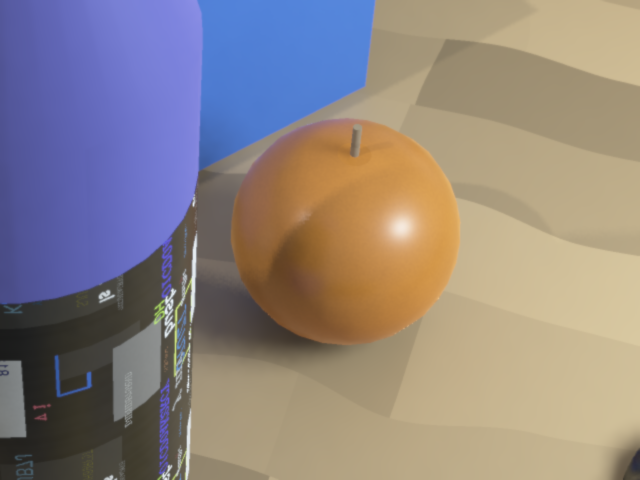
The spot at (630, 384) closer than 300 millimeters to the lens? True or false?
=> False.
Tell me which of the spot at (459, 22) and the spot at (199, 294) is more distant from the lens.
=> spot at (459, 22)
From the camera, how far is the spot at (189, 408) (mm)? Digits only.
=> 417
